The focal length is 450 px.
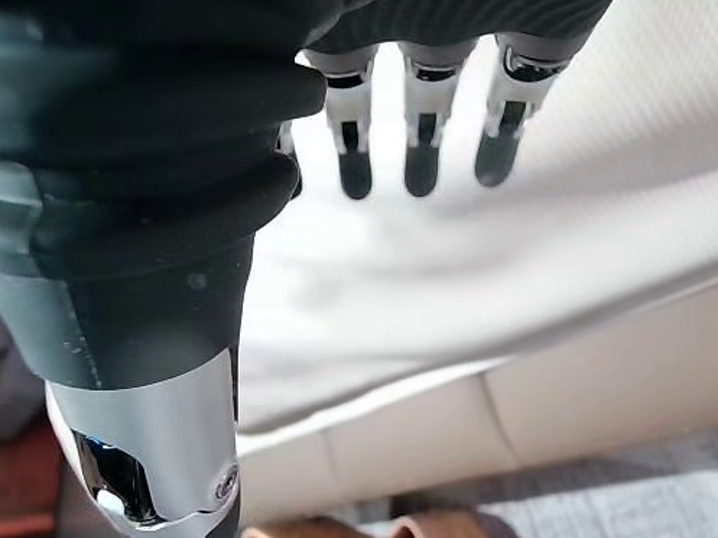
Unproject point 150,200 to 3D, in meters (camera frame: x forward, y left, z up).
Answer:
(0.054, 0.024, 0.008)

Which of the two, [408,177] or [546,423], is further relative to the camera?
[546,423]

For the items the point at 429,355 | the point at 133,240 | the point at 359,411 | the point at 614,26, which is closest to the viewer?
the point at 133,240

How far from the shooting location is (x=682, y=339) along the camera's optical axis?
29.4 centimetres

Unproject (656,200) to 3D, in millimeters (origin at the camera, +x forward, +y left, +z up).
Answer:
(248, -159, 36)

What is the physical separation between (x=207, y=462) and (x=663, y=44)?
241 mm

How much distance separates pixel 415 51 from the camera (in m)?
0.115

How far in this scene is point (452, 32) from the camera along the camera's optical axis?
0.103 m

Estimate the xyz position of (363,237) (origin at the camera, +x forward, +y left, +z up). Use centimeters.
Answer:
(30.6, -0.4, 2.0)

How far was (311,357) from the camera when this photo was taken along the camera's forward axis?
38.7cm

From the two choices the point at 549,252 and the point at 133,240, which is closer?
the point at 133,240

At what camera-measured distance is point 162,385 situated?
0.221ft

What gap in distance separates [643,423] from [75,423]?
364 millimetres

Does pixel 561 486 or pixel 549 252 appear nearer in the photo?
pixel 549 252

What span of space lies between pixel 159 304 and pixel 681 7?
0.240 meters

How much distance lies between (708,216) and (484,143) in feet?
0.544

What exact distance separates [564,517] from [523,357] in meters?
0.313

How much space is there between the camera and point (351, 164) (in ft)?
0.547

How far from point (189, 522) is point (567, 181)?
234mm

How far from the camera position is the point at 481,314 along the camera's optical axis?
321mm

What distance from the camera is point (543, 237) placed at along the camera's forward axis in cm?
27.5

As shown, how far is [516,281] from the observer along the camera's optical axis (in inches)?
11.78

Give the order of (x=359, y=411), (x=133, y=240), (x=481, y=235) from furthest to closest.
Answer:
(x=359, y=411)
(x=481, y=235)
(x=133, y=240)
